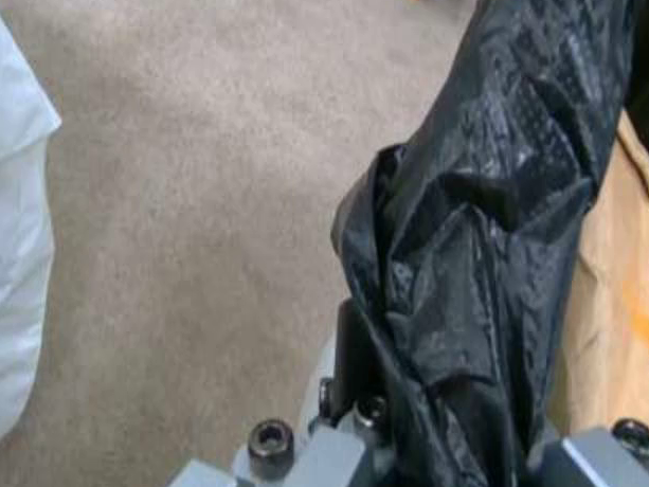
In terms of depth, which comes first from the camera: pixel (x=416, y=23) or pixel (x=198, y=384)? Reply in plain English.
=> Pixel (x=198, y=384) is in front.
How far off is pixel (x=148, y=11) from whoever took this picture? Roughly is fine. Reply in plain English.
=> 93 centimeters.
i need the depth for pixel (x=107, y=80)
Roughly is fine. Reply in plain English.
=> It's about 79 centimeters away.
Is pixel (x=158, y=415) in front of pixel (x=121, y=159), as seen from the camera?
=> Yes
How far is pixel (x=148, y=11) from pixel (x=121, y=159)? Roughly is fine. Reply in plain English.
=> ~31 centimeters
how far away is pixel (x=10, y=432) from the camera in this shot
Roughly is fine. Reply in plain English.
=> Close to 48 centimeters.
